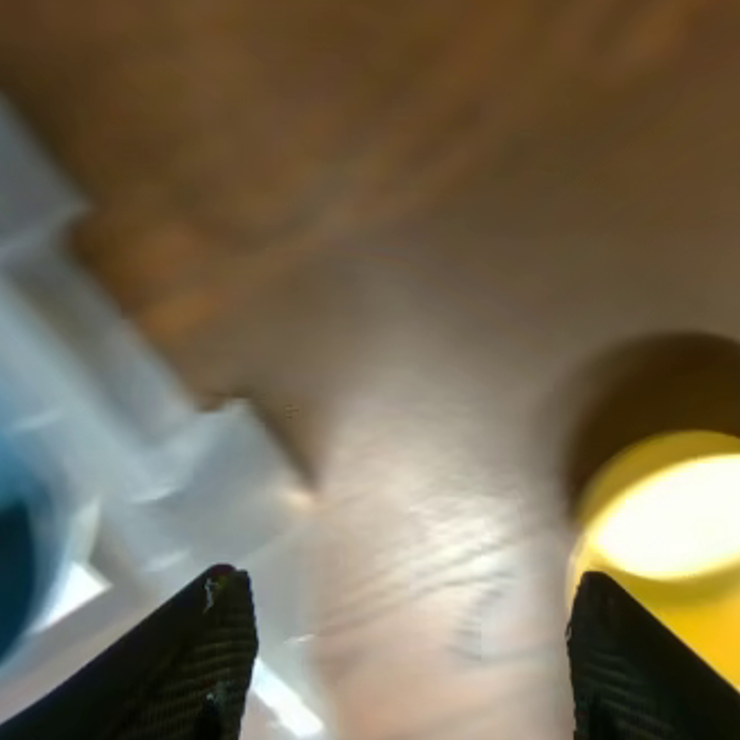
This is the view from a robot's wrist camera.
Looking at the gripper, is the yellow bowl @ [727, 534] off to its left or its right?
Right

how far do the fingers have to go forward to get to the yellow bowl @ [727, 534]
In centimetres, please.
About 20.6 centimetres

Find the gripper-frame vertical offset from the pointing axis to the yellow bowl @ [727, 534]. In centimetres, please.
Down 14.4 centimetres

